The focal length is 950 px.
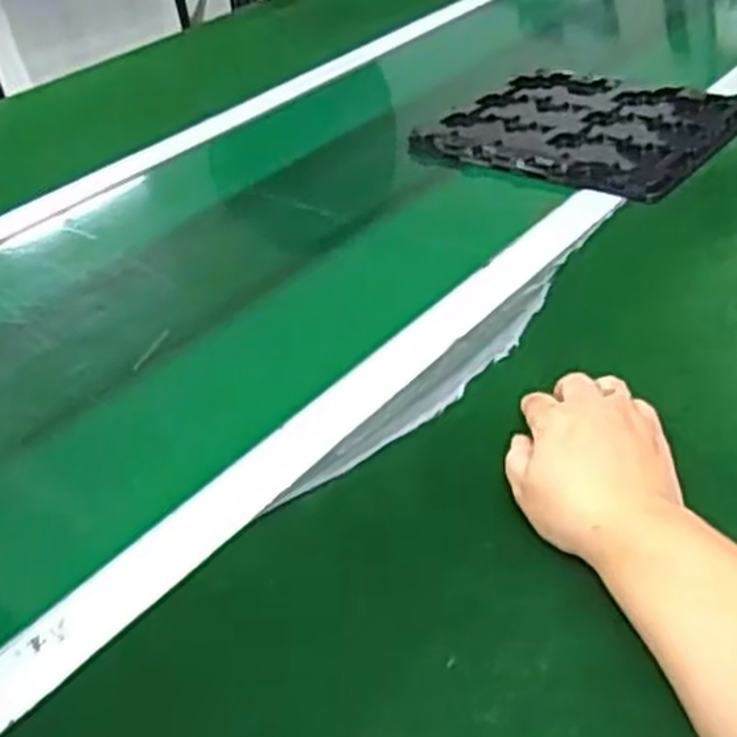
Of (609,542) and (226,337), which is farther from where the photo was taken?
(226,337)

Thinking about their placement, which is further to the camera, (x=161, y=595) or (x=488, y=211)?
(x=488, y=211)

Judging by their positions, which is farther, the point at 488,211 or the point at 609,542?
the point at 488,211

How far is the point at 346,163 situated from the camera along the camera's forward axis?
95.1cm

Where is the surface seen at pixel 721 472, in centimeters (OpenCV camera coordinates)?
(19.5, 5.7, 50.6)

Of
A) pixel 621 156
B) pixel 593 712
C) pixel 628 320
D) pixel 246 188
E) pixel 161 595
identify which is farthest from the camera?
pixel 246 188

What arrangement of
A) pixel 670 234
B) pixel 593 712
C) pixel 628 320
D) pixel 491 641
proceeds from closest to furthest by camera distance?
1. pixel 593 712
2. pixel 491 641
3. pixel 628 320
4. pixel 670 234

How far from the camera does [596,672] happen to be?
41.9 cm

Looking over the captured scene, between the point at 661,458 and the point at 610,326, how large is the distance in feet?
0.572

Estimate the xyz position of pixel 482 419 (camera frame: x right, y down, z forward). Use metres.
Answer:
(0.070, 0.031, 0.573)

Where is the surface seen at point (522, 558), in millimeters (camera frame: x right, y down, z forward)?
(79, 96, 478)

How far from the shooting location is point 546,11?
1266 millimetres

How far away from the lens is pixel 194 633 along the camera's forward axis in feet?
1.573

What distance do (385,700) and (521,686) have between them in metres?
0.061

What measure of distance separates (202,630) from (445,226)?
454 millimetres

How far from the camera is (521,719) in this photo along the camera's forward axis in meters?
0.412

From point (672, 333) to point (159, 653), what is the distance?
0.377 metres

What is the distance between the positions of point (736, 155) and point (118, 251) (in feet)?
1.812

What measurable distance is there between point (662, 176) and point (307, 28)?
694 millimetres

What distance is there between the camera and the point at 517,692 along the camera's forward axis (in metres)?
0.423

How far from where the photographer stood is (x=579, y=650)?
0.430 metres

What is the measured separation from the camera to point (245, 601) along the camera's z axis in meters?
0.491

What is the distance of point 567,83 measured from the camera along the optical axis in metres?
0.999
